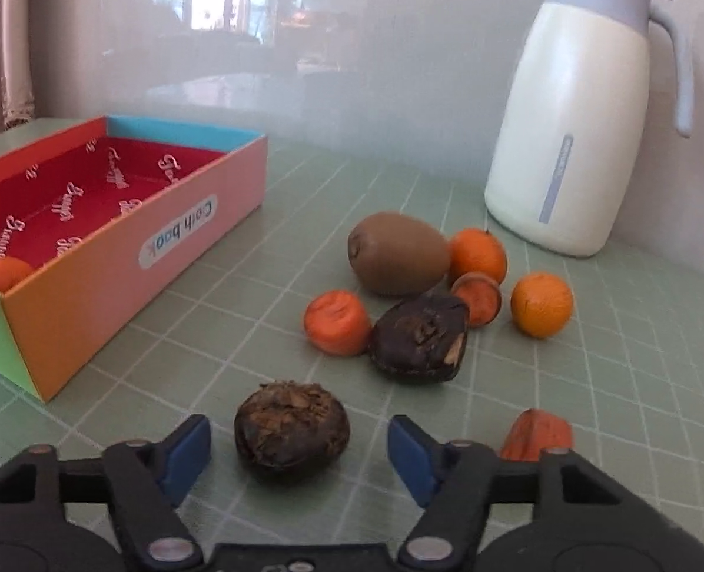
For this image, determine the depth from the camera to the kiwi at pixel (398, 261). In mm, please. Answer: 240 millimeters.
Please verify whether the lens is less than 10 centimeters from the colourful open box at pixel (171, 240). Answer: No.
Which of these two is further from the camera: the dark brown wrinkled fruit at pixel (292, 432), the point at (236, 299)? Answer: The point at (236, 299) is more distant.
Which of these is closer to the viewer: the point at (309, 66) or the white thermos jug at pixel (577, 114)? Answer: The white thermos jug at pixel (577, 114) is closer to the camera.
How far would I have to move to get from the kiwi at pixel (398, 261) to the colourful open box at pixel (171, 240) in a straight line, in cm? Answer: Somewhere around 12.4 centimeters.
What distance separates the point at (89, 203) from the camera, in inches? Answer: The camera is 12.1 inches from the point at (89, 203).
